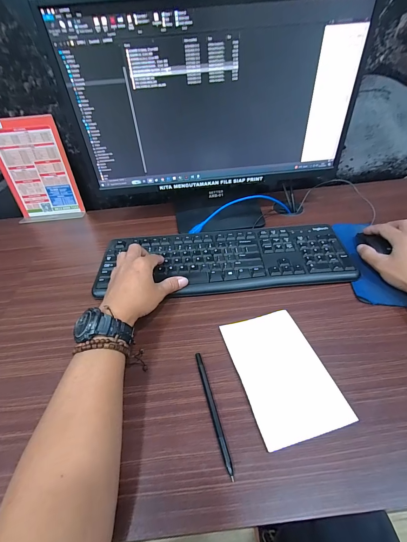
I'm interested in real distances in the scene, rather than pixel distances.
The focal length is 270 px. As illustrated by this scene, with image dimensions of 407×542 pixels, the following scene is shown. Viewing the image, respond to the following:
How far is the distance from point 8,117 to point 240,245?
0.54m

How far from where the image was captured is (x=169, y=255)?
48.9cm

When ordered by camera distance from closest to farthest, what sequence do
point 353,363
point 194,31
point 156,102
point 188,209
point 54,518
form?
1. point 54,518
2. point 353,363
3. point 194,31
4. point 156,102
5. point 188,209

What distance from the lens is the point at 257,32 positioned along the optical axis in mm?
407

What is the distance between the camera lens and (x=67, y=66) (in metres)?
0.42

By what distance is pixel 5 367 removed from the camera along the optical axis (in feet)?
1.21

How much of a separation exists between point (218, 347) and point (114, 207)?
0.49 m

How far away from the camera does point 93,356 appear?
291mm

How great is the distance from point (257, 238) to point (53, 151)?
482 mm

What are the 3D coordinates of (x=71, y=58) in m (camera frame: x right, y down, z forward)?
(-0.203, -0.327, 0.411)

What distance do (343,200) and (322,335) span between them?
403mm

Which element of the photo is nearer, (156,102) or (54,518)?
(54,518)

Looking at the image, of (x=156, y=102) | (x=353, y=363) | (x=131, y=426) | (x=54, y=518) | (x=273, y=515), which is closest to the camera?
(x=54, y=518)

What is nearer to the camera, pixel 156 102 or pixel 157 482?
pixel 157 482

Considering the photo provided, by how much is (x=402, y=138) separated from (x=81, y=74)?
2.324 feet

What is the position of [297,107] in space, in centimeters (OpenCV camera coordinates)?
(16.6, -29.0, 47.6)

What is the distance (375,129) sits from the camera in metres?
0.63

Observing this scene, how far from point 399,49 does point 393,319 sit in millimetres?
534

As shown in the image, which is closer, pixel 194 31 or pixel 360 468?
pixel 360 468

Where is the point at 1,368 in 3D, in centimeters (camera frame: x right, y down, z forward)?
(-27.8, 13.4, 36.9)

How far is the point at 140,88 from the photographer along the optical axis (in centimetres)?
44.2

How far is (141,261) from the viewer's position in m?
0.38

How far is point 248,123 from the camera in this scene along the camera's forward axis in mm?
493
